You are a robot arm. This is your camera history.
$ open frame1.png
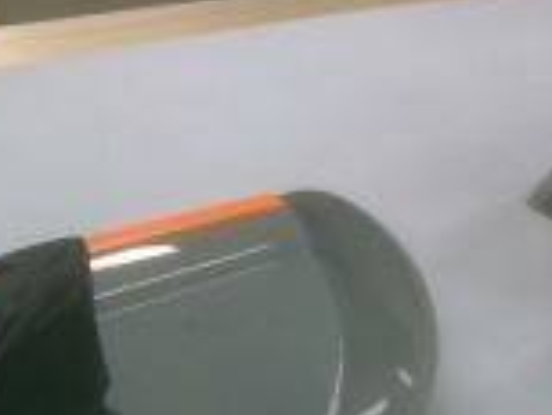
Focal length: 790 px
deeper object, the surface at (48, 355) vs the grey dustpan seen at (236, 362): the grey dustpan seen at (236, 362)
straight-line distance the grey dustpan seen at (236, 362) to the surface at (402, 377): 49 mm
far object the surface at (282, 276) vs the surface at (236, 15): the surface at (236, 15)
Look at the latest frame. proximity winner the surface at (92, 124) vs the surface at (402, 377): the surface at (402, 377)
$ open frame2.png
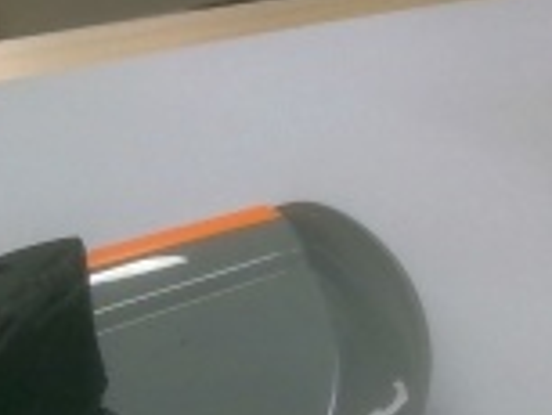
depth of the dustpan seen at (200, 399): 223 mm
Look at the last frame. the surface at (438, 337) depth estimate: 248 mm
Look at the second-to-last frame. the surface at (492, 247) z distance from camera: 286 mm
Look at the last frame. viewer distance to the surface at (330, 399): 225 mm
